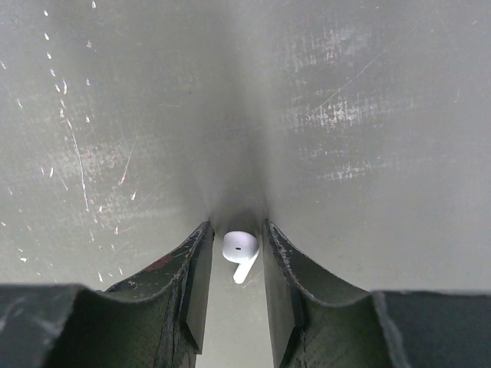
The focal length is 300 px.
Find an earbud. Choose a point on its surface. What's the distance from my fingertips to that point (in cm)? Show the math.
Where the fingertips would meet: pixel (237, 227), depth ≈ 14.9 cm
Earbud: pixel (241, 247), depth ≈ 14.5 cm
Ahead = object depth - fingertip depth = 14.5 - 14.9 = -0.4 cm
Right of the fingertips ≈ 0.2 cm
Down from the fingertips ≈ 0.9 cm
Total distance = √(ahead² + right² + down²) = √((-0.4)² + 0.2² + 0.9²) = 1.0 cm
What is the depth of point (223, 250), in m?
0.148
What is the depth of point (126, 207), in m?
0.148
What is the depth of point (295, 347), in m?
0.066
